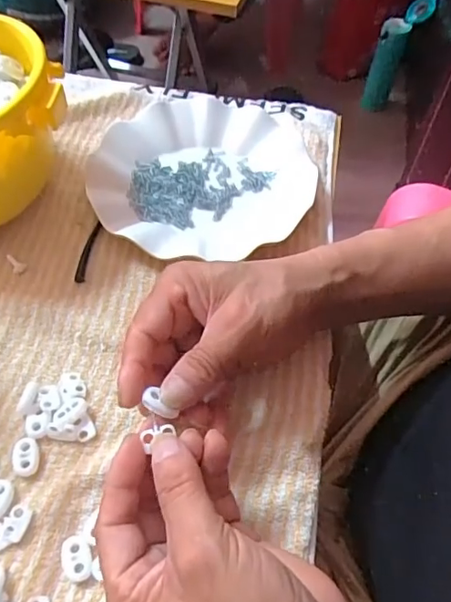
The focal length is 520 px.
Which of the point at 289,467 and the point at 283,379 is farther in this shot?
the point at 283,379

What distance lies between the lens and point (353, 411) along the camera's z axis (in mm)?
397

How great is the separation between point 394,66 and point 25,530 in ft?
4.333

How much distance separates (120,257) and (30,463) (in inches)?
6.52

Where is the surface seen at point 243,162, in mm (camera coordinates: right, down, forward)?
(15, -121, 461)

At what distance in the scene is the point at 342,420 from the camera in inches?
15.67

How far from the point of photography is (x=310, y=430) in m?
0.326

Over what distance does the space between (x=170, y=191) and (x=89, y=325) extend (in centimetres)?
13.9

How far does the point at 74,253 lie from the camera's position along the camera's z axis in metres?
0.394

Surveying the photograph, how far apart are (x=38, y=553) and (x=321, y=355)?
210mm

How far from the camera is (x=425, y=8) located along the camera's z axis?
121.1 cm

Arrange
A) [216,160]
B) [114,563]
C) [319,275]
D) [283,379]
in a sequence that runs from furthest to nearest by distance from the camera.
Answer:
[216,160] > [283,379] > [319,275] > [114,563]

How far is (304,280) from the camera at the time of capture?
30.2 centimetres

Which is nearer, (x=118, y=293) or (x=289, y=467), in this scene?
(x=289, y=467)

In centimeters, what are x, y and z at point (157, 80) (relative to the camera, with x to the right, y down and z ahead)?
(-17.0, -53.9, 127.7)

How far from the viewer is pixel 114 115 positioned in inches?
19.70

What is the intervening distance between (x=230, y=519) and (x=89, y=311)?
17.5cm

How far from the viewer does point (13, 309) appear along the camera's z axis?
0.363 metres

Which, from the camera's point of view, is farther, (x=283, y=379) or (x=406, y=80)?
(x=406, y=80)

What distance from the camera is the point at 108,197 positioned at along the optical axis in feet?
1.348

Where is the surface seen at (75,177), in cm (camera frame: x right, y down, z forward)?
(-13.0, -10.6, 44.2)

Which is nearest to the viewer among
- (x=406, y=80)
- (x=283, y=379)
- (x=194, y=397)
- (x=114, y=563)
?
(x=114, y=563)

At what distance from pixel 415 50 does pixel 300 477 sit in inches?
48.80
